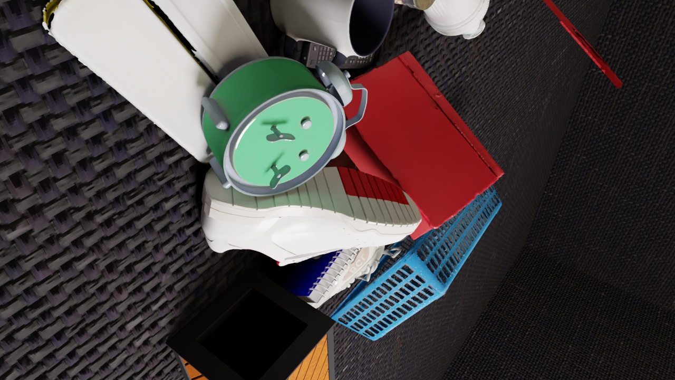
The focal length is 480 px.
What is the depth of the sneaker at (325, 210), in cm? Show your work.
Edge pixels: (201, 219), (421, 213)
Physical size across the line of sight ≈ 24.3 cm
Size in the image = √((421 − 201)² + (219 − 213)²) = 220 px
Depth = focal length × physical size / size in the image = 480 × 24.3 / 220 = 53.0 cm
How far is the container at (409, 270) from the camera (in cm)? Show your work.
Edge pixels: (332, 318), (502, 203)
Physical size across the line of sight ≈ 37.8 cm
Size in the image = √((502 − 332)² + (318 − 203)²) = 205 px
Depth = focal length × physical size / size in the image = 480 × 37.8 / 205 = 88.5 cm
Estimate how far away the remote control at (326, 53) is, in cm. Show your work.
Edge pixels: (301, 51), (369, 64)
Physical size across the line of sight ≈ 8.6 cm
Size in the image = √((369 − 301)² + (64 − 51)²) = 69 px
Depth = focal length × physical size / size in the image = 480 × 8.6 / 69 = 59.8 cm
